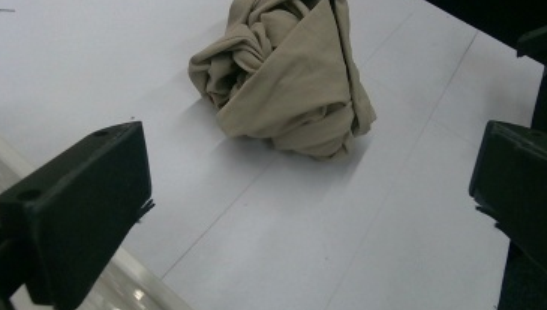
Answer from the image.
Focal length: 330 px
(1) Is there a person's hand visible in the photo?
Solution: No, there is no hand in view.
(2) Is the spot at pixel (38, 63) located more distant from the camera compared to the spot at pixel (438, 128)? Return JSON.
Solution: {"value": false}
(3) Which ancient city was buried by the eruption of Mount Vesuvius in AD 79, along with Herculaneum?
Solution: Pompeii
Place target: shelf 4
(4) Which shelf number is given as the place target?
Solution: Shelf 4
(5) Is the spot at pixel (192, 26) further away from the camera than the cloth seen at (289, 72)? Return JSON.
Solution: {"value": true}
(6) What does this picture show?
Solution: It shows a bunched-up tan cloth on a white surface, seen between the two dark jaws of a gripper.
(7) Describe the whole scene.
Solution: A crumpled tan cloth lies on a white surface marked with a few thin lines. Two dark gripper jaws reach in from the left and right sides. A pale, shiny strip runs along the lower left, and there are dark areas at the right edge.
(8) How far is the spot at pixel (510, 280) from me, looking through this camera in cm? Return JSON.
Solution: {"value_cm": 24.6}
